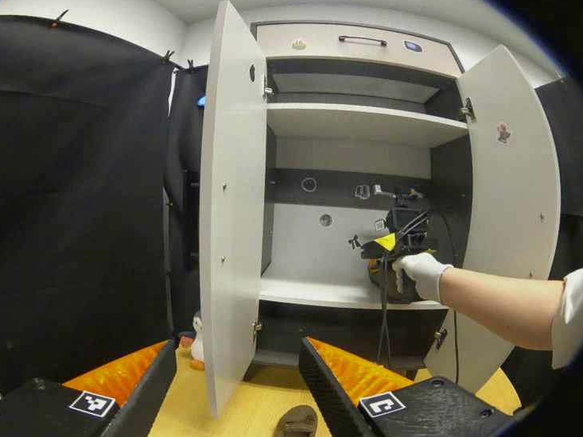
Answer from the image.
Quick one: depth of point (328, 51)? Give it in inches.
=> 19 in.
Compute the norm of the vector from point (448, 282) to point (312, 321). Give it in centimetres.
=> 51 cm.
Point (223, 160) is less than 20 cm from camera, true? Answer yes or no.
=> No.
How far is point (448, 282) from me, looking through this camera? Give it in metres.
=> 0.32 m.
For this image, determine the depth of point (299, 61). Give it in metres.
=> 0.51 m.
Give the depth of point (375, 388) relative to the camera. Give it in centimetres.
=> 8 cm.
